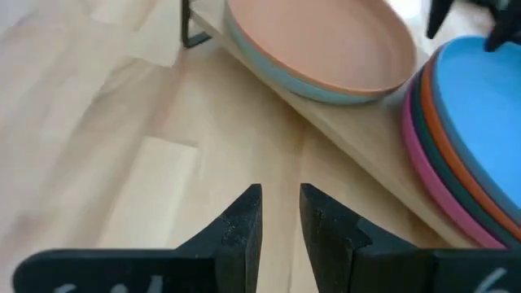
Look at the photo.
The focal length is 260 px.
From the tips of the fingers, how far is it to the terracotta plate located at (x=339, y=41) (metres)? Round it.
0.21 metres
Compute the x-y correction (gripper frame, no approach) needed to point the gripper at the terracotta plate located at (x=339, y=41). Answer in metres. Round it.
Right 0.07 metres, up 0.06 metres
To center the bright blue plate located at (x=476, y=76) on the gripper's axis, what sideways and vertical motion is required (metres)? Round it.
Right 0.19 metres, up 0.03 metres
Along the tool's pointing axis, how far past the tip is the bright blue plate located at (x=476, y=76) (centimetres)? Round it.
15 centimetres
